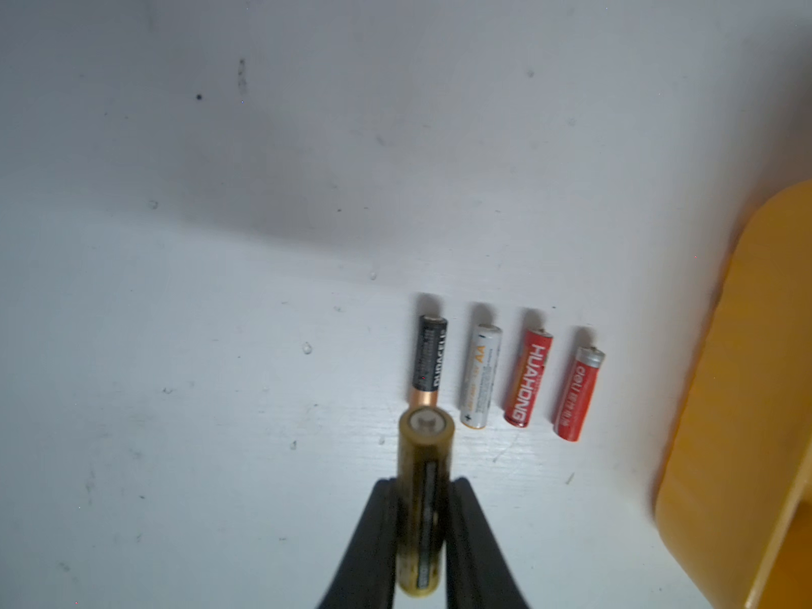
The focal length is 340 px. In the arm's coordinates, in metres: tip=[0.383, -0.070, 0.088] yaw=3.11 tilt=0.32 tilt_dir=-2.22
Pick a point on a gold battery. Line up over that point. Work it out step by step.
Gold battery: at (426, 459)
Going straight down, the gripper lands at: (425, 492)
Gap right in the image ≈ -0.003 m
Gap up in the image ≈ 0.020 m
Image right, in the arm's axes = (cos(yaw), sin(yaw)) = (cos(3.11), sin(3.11)) = (-1.000, 0.032)
Image up, in the arm's axes = (-sin(yaw), cos(yaw)) = (-0.032, -1.000)
Move = gap right · image right + gap up · image up = -0.003 · (-1.000, 0.032) + 0.020 · (-0.032, -1.000) = (0.002, -0.020) m
Target = tip + move = (0.383, -0.070) + (0.002, -0.020) = (0.385, -0.090) m
Distance to move = √(0.002² + (-0.020)²) = 0.02010 m
Lined up before the move (within 0.02 m)? 0.02010 ≥ 0.02, so no
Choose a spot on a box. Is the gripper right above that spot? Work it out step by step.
Box: at (785, 369)
Going straight down, the gripper lands at: (425, 492)
Gap right in the image ≈ 0.174 m
Gap up in the image ≈ 0.006 m
Image right, in the arm's axes = (cos(yaw), sin(yaw)) = (cos(3.11), sin(3.11)) = (-1.000, 0.032)
Image up, in the arm's axes = (-sin(yaw), cos(yaw)) = (-0.032, -1.000)
Move = gap right · image right + gap up · image up = 0.174 · (-1.000, 0.032) + 0.006 · (-0.032, -1.000) = (-0.174, 0.000) m
Target = tip + move = (0.383, -0.070) + (-0.174, 0.000) = (0.209, -0.070) m
Distance to move = √((-0.174)² + 0.000²) = 0.174 m
Lined up (within 0.02 m)? 0.174 ≥ 0.02, so no
